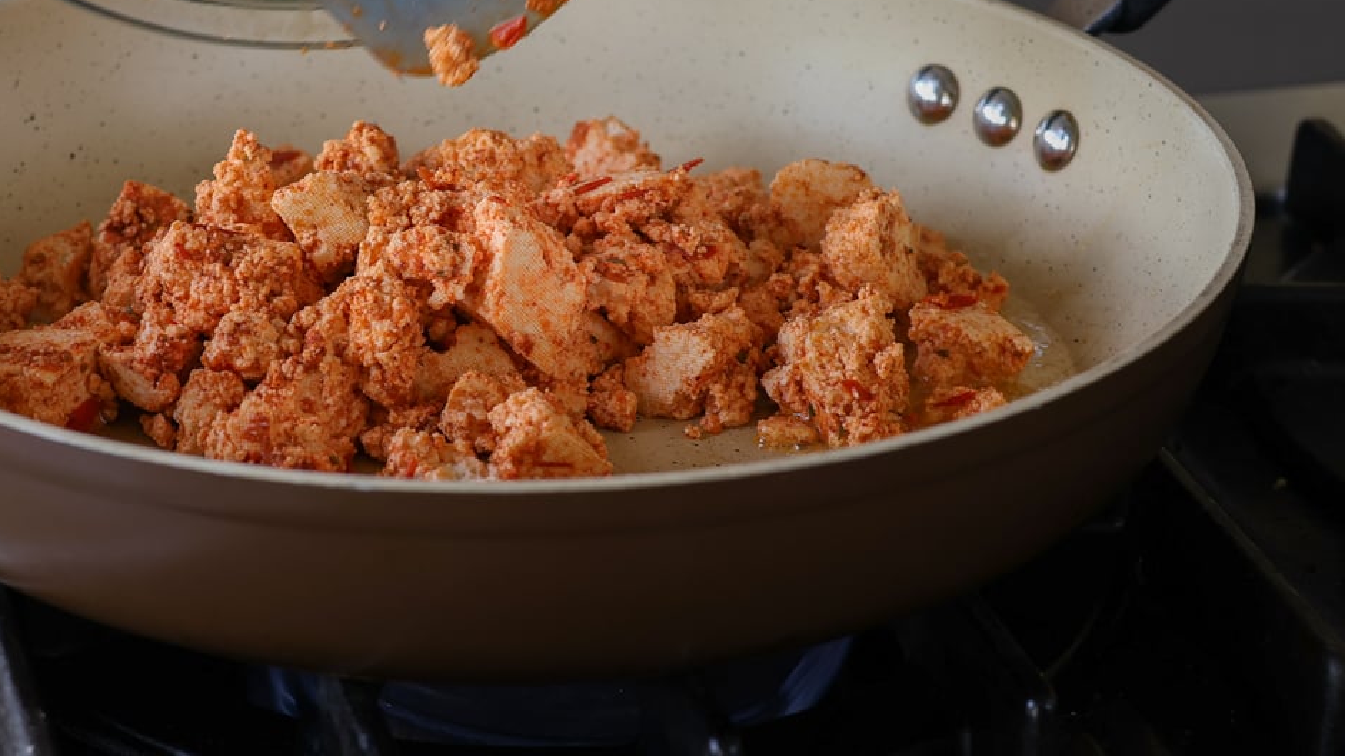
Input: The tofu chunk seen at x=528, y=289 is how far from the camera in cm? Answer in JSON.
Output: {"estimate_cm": 55.2}
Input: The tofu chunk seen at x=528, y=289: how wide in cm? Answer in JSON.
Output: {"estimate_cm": 2.5}
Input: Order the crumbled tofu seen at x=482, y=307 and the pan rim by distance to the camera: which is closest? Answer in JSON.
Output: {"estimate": "pan rim"}
